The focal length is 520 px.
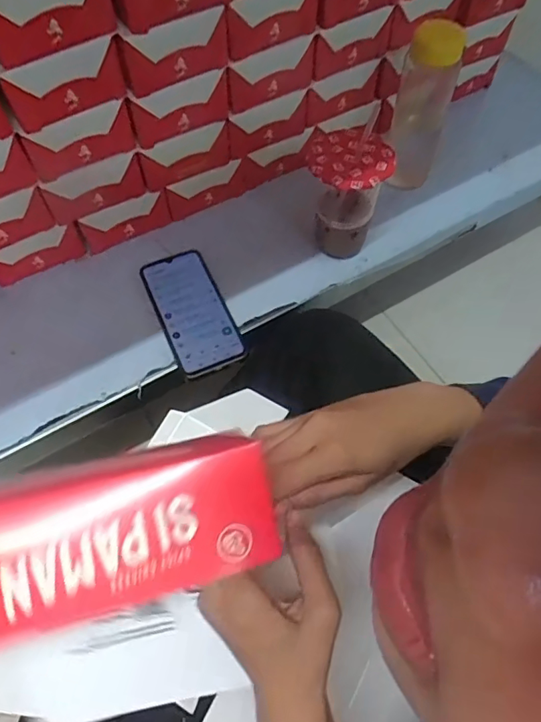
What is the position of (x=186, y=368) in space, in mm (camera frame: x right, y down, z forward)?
(-93, 8, 577)

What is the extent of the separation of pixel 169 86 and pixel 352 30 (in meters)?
0.31

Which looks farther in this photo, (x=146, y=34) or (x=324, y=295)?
(x=324, y=295)

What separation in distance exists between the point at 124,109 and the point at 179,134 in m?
0.07

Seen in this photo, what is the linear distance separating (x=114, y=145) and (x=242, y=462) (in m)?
0.44

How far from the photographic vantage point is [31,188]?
0.55m

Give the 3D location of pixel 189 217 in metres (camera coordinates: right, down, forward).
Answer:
(-0.109, -0.193, 0.700)

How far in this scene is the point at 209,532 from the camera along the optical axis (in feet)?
0.83

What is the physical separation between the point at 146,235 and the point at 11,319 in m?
0.20

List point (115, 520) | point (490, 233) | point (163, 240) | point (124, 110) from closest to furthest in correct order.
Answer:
point (115, 520) → point (124, 110) → point (163, 240) → point (490, 233)

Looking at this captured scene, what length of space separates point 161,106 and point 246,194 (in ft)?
0.64

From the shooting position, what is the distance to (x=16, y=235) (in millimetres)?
588

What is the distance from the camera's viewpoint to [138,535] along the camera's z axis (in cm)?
24.8

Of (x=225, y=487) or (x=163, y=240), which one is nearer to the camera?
(x=225, y=487)

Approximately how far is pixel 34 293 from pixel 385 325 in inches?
20.77

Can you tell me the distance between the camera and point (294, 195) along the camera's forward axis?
74.5 centimetres

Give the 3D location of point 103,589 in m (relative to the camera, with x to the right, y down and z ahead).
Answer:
(-0.078, 0.106, 0.243)

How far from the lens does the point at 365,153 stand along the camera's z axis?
57.2 centimetres

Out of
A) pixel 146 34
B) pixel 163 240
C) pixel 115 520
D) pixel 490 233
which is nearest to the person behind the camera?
pixel 115 520

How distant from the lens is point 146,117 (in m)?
0.56

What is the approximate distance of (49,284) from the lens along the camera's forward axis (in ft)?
2.17

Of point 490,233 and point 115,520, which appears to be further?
point 490,233

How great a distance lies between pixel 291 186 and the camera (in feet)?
2.45
